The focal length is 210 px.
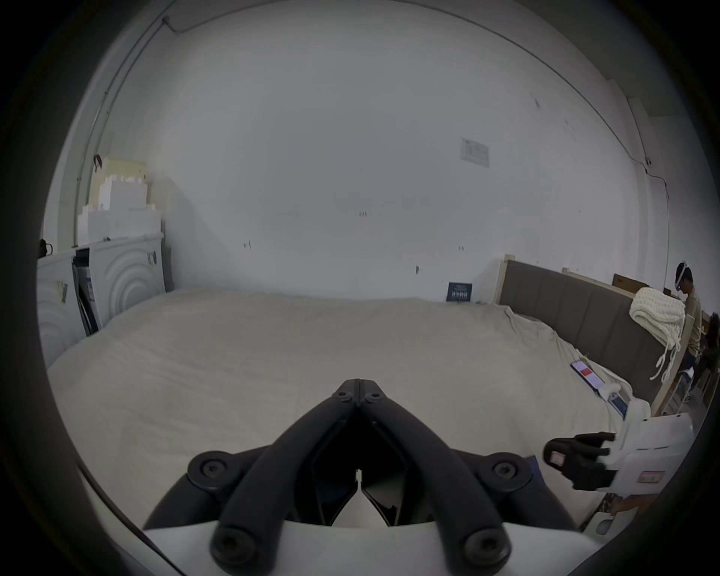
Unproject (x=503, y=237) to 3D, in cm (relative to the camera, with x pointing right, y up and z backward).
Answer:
(94.9, 34.4, -118.6)

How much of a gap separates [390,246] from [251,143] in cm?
102.4

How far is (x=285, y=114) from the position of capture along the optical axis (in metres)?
0.909

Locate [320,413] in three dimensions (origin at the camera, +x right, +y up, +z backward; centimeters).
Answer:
(-1.6, -5.0, -7.5)

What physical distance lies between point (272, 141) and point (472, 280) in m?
1.479

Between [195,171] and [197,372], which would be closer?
[197,372]

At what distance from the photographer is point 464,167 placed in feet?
3.486

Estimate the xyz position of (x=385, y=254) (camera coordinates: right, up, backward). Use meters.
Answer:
(0.138, 0.192, -1.169)

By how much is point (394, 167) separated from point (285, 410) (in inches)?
46.98

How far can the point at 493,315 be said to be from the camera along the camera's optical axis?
0.972 metres

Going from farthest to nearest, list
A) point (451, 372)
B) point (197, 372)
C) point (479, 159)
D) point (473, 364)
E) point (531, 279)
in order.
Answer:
1. point (479, 159)
2. point (531, 279)
3. point (473, 364)
4. point (451, 372)
5. point (197, 372)

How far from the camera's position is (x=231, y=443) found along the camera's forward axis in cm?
26.5

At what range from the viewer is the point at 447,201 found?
1114mm

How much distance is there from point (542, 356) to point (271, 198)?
1.467 m

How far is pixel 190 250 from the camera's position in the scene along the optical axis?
3.492 feet

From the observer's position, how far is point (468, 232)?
1.169 metres

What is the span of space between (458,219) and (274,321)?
1130 mm

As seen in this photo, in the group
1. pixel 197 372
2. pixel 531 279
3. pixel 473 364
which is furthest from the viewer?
pixel 531 279

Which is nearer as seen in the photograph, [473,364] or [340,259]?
[473,364]

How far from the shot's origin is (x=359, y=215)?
3.624 feet

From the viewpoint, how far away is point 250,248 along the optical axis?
1102 millimetres

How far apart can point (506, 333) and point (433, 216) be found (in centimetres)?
73.7

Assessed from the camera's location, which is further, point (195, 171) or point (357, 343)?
point (195, 171)
